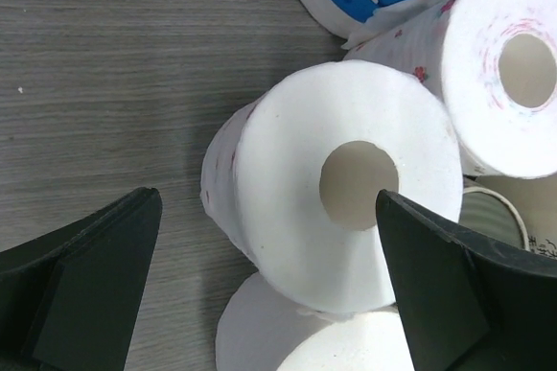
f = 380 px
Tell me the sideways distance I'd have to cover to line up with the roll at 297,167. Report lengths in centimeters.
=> Right by 1.2 cm.
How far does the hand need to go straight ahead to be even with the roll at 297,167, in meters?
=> 0.010 m.
